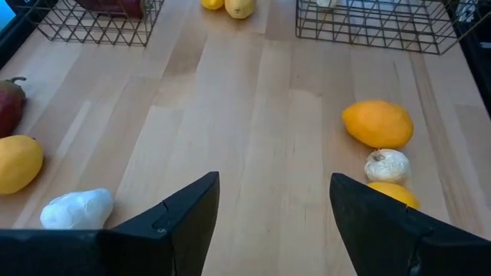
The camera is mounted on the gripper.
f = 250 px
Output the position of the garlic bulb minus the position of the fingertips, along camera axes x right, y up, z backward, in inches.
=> (-6.4, -1.7, -4.4)
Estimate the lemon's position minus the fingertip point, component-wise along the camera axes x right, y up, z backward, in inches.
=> (-9.9, -0.2, -5.8)
